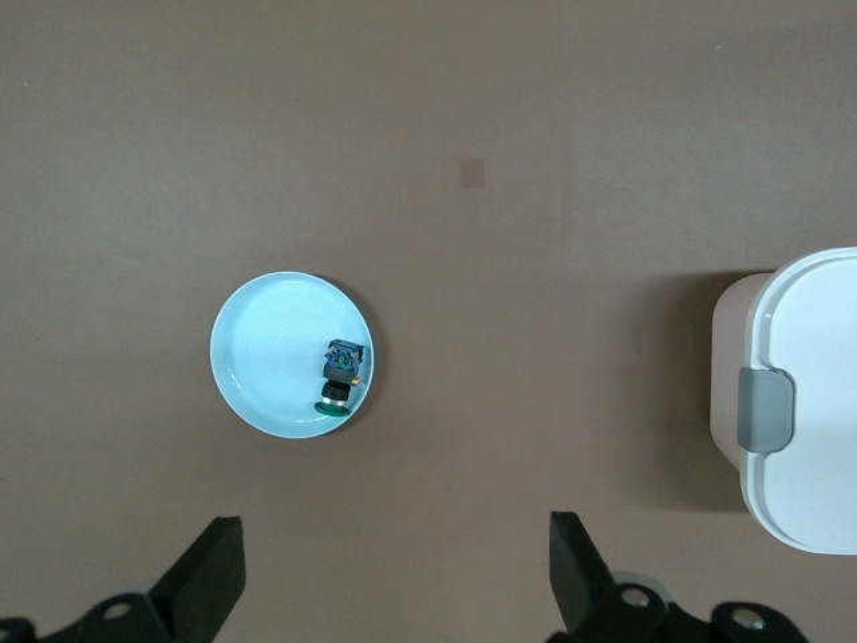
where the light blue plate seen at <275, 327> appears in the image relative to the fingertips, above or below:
Above.
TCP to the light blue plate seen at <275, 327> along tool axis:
415 mm.
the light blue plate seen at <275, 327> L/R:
Left.
